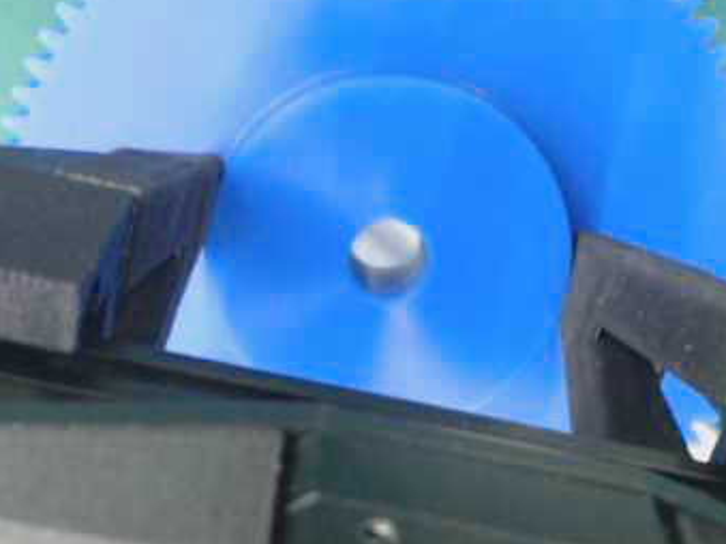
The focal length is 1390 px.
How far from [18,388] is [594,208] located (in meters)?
0.09

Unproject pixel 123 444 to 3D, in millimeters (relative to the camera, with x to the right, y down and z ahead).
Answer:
(-17, 12, 99)

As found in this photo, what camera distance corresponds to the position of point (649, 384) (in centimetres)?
16.9

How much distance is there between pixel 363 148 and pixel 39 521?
0.09 metres

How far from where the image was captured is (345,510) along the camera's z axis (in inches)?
3.66

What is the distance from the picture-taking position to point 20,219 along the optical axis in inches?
4.88

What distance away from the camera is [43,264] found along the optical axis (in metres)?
0.12

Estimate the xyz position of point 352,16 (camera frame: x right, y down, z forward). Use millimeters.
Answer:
(-1, -32, 178)

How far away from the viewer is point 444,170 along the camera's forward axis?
0.18m

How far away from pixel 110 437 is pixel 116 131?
0.09m

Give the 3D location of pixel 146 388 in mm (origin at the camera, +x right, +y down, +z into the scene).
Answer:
(-20, 11, 127)

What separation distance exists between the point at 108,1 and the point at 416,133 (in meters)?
0.04

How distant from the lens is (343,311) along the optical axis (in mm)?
179

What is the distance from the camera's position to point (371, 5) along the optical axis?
17.8 cm

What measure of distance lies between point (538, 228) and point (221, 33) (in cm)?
4.7

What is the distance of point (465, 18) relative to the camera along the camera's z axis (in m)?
0.18

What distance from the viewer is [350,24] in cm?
17.8
